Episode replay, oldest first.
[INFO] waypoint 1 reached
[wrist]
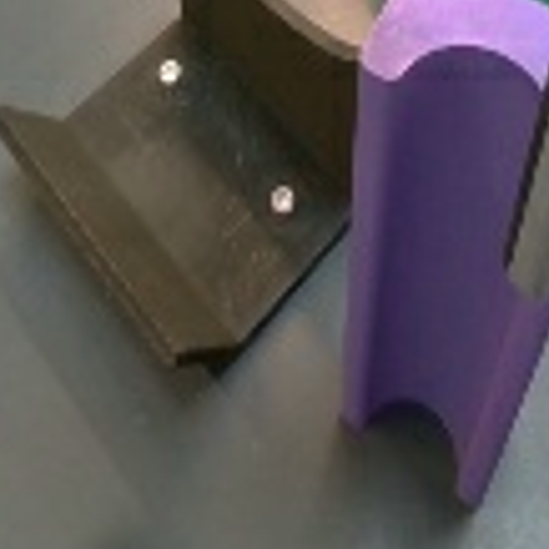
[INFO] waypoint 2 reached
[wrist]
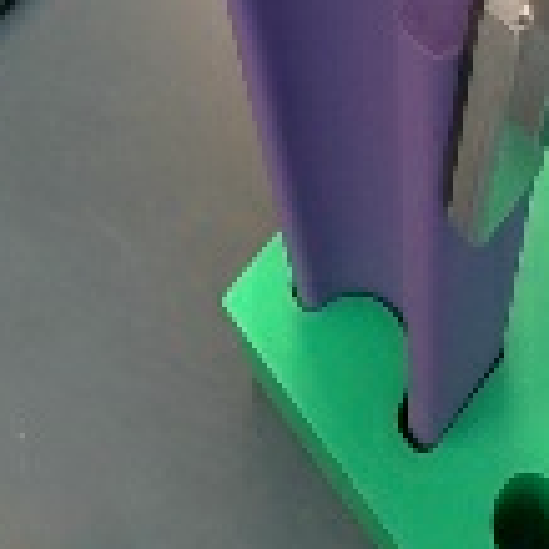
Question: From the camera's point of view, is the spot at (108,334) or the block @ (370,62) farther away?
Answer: the spot at (108,334)

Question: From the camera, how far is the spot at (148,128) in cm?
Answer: 35.0 cm

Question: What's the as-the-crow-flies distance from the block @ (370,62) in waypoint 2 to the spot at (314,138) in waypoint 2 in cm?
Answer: 2.7 cm

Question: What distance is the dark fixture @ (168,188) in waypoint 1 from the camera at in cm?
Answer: 34.1 cm

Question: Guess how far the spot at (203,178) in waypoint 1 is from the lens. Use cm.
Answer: 34.3 cm

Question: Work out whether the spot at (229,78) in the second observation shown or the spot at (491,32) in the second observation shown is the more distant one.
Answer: the spot at (229,78) in the second observation shown

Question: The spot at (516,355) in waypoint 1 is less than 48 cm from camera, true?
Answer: yes

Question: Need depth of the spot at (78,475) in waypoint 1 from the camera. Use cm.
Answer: 30.1 cm

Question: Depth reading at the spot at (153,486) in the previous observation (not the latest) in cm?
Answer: 29.8 cm

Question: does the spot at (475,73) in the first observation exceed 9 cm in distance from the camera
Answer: yes

